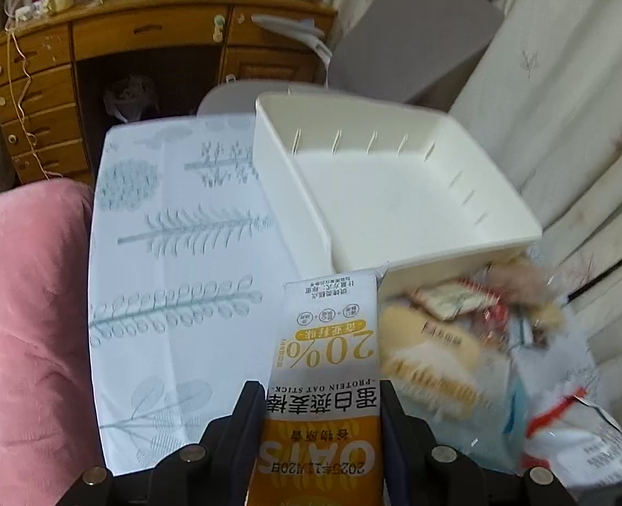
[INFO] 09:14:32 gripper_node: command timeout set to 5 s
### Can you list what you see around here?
I see an orange-and-white oat packet in a black gripper, an empty white bin, several packaged items, a table with a leaf-print cover, a wooden desk, something pink and soft, and pale curtains.

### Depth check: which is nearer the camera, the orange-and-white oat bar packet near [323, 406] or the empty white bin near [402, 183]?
The orange-and-white oat bar packet.

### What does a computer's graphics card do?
It processes and renders the images that are shown on the screen.

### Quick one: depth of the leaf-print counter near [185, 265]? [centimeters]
30.1 centimeters.

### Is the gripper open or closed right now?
It's closed around a packet.

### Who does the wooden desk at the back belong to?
I can't tell from the photo who owns the desk.

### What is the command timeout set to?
5 s

